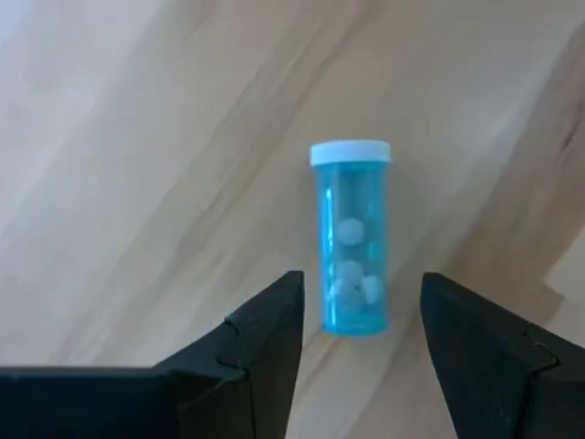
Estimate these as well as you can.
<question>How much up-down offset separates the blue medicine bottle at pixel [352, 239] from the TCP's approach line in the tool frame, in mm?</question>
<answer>6 mm up</answer>
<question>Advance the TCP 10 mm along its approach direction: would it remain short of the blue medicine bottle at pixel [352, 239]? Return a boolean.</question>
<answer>true</answer>
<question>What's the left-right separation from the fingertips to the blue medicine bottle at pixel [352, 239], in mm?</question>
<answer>4 mm left</answer>
